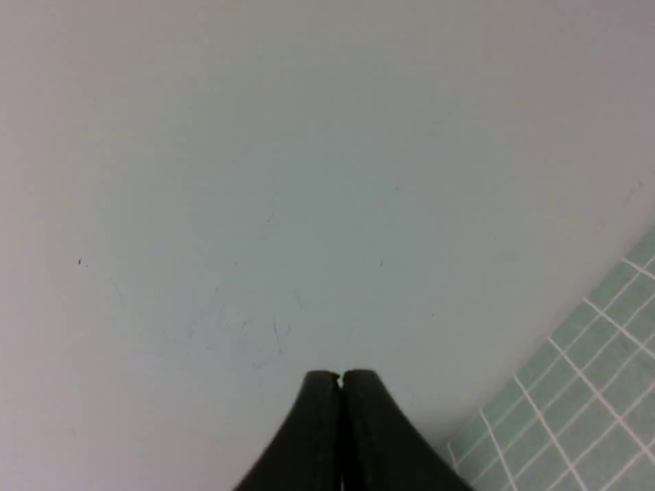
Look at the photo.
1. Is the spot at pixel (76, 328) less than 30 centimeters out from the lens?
Nope
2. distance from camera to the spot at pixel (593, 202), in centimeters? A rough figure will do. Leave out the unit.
56
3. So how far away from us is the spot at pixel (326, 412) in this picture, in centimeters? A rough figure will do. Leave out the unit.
10
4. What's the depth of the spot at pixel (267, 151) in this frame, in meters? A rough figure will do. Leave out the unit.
0.56
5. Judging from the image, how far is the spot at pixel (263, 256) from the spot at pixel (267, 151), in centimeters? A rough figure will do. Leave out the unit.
10
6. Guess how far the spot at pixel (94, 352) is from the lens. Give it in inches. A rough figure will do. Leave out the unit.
24
